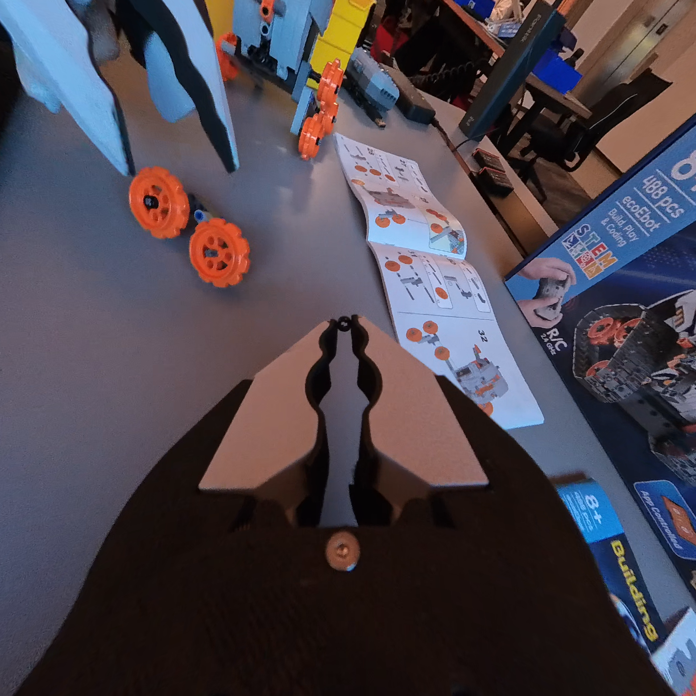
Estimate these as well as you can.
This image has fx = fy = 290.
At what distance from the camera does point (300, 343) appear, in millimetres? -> 114 mm
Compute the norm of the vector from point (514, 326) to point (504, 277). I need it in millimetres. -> 68 mm
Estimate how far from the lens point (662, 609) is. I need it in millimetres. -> 199 mm
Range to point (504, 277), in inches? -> 13.2 in
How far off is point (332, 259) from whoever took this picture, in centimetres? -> 24.5 cm
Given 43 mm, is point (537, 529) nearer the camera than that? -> No
